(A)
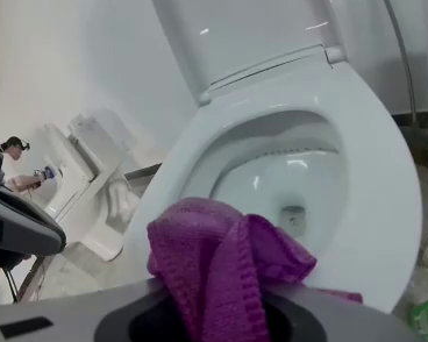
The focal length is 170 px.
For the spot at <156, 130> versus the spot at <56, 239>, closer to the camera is the spot at <56, 239>.
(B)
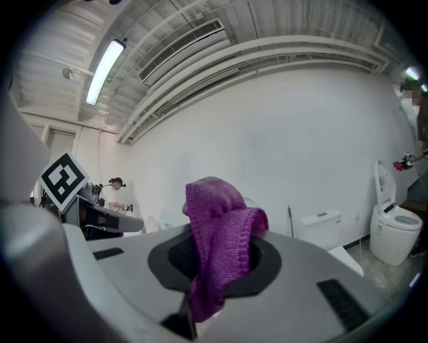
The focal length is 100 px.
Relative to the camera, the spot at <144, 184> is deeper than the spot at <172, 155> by 36.8 cm.
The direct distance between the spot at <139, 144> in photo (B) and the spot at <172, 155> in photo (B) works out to 158.9 cm.
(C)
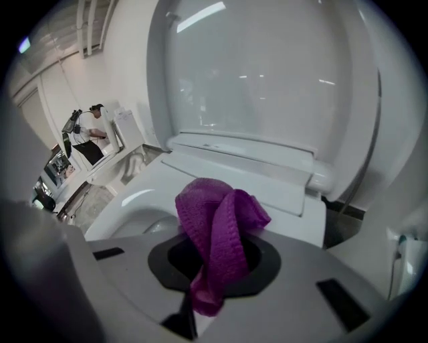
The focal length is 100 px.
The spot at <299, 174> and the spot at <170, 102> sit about 33.1 cm from each other.
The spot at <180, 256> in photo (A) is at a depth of 7.7 cm.
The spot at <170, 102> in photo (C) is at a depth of 23.7 cm.
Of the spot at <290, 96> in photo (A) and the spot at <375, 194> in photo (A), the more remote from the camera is the spot at <290, 96> in photo (A).
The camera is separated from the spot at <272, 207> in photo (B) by 105.0 cm.
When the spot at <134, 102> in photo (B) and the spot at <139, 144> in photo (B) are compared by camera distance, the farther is the spot at <139, 144> in photo (B).
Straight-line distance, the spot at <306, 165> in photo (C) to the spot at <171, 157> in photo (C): 28.9 cm.
